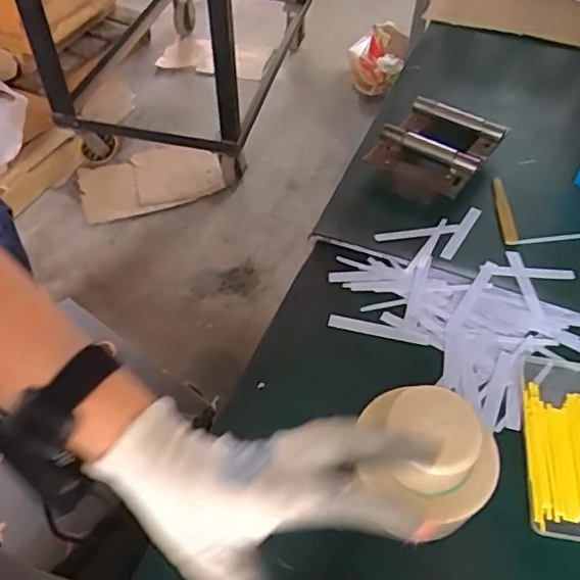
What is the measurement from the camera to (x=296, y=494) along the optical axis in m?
0.31

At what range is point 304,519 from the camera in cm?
30.6

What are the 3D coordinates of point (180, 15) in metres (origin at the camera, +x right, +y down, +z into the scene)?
(-0.481, -1.201, 2.592)

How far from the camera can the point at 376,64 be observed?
2.38 meters

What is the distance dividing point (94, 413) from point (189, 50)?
251.0 cm

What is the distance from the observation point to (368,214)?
0.77 meters

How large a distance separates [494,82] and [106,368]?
0.91 meters

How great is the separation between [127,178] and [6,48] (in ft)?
2.29

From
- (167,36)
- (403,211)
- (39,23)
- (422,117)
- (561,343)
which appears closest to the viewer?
(561,343)

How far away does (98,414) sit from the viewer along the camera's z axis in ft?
1.08

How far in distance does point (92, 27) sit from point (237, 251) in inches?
50.58

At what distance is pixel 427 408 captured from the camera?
1.469ft

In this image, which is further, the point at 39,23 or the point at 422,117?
the point at 39,23

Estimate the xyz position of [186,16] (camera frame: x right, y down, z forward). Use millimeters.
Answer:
(-462, -1219, 2639)

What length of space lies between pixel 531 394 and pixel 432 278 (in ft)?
0.56

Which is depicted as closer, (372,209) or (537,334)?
(537,334)

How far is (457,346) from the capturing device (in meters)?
0.64

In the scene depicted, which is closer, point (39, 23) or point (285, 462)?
point (285, 462)

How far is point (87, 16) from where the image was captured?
238.0 centimetres

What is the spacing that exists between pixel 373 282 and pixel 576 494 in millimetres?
304

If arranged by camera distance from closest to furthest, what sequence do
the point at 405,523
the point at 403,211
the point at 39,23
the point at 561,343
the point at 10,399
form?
the point at 405,523 < the point at 10,399 < the point at 561,343 < the point at 403,211 < the point at 39,23

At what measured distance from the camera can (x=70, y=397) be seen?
328 millimetres

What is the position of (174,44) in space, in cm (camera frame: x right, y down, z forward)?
(-50.2, -106.3, 256.1)
